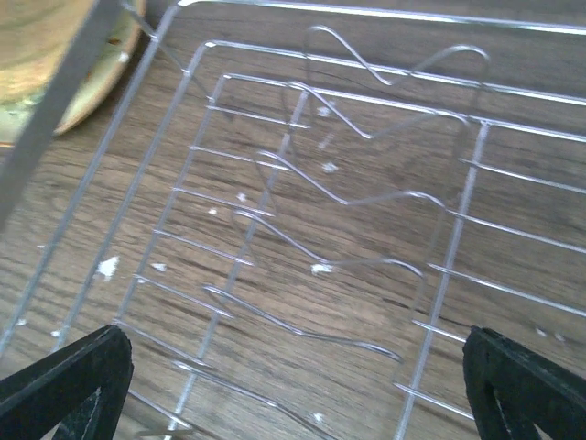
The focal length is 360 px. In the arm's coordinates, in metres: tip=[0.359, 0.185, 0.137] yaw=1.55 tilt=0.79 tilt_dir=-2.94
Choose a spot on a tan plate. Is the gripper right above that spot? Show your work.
Tan plate: pixel (106, 72)
Where the gripper would land: (341, 346)
Offset right in the picture ~ -0.170 m
Offset up in the picture ~ 0.197 m
Picture right, in the arm's axes = (cos(yaw), sin(yaw)) = (cos(1.55), sin(1.55)) = (0.021, 1.000)
Picture up, in the arm's axes = (-sin(yaw), cos(yaw)) = (-1.000, 0.021)
Move = offset right * picture right + offset up * picture up = -0.170 * (0.021, 1.000) + 0.197 * (-1.000, 0.021) = (-0.201, -0.166) m
Goal = tip + move = (0.359, 0.185) + (-0.201, -0.166) = (0.158, 0.019) m
Distance to move = sqrt((-0.201)**2 + (-0.166)**2) = 0.261 m
Lined up (within 0.02 m)? 0.261 >= 0.02, so no
